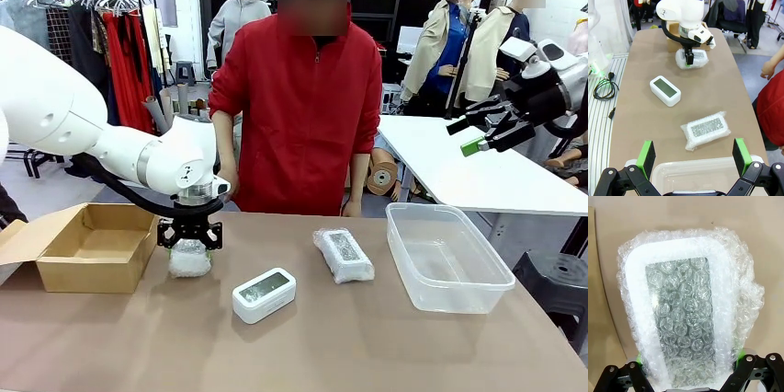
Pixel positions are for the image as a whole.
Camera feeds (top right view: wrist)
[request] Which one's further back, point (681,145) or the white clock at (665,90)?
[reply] It's the white clock at (665,90).
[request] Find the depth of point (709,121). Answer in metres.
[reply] The camera is 0.510 metres from point (709,121).
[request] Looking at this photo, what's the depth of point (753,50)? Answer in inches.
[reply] Its depth is about 93.1 inches.
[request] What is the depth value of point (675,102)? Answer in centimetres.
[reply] I'd estimate 60.2 centimetres.
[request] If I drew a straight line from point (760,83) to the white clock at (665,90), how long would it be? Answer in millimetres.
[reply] The distance is about 1783 millimetres.
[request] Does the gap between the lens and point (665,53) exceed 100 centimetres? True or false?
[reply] False
